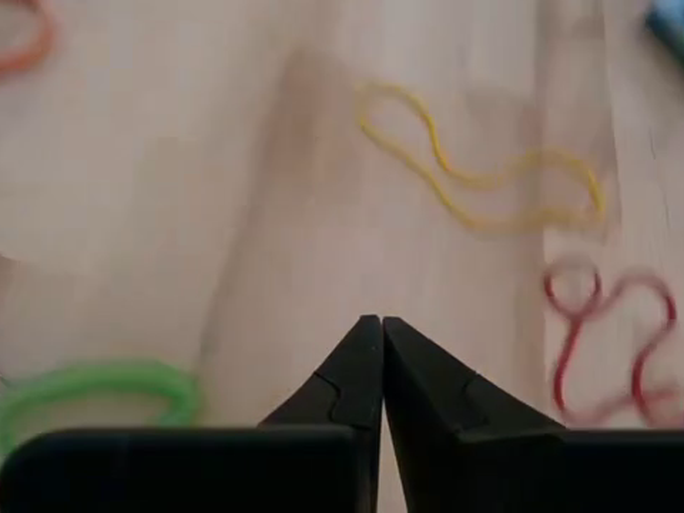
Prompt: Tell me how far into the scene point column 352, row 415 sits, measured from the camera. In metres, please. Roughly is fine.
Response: 0.06 m

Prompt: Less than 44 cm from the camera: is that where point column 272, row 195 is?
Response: yes

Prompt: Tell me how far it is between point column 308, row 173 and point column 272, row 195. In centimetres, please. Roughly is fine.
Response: 2 cm

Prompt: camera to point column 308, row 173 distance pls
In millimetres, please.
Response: 203 mm

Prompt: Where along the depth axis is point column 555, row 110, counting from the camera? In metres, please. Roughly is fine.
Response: 0.26 m

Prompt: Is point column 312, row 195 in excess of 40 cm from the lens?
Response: no

